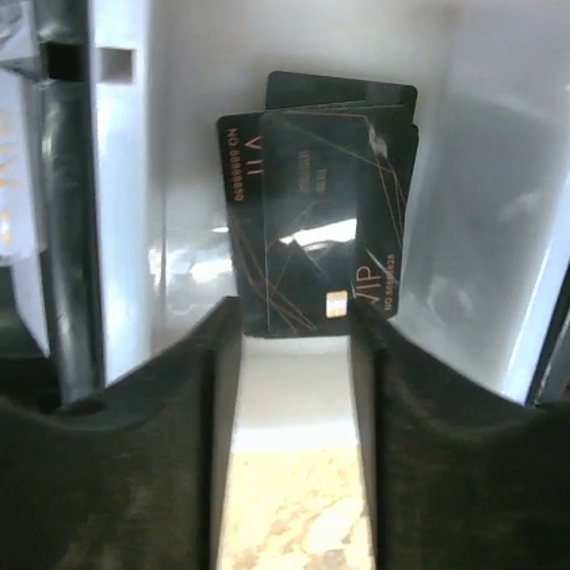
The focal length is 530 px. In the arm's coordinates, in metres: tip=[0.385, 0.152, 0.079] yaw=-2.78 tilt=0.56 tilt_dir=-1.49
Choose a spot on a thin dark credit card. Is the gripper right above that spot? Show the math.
Thin dark credit card: at (313, 150)
Going straight down, the gripper lands at: (273, 247)
Offset right in the image ≈ 0.014 m
Offset up in the image ≈ 0.035 m
Image right, in the arm's axes = (cos(yaw), sin(yaw)) = (cos(-2.78), sin(-2.78)) = (-0.935, -0.354)
Image up, in the arm's axes = (-sin(yaw), cos(yaw)) = (0.354, -0.935)
Move = offset right × image right + offset up × image up = 0.014 × (-0.935, -0.354) + 0.035 × (0.354, -0.935) = (-0.001, -0.038) m
Goal = tip + move = (0.385, 0.152) + (-0.001, -0.038) = (0.384, 0.114) m
Length of the move = √((-0.001)² + (-0.038)²) = 0.038 m
Lined up (within 0.02 m)? 0.038 ≥ 0.02, so no
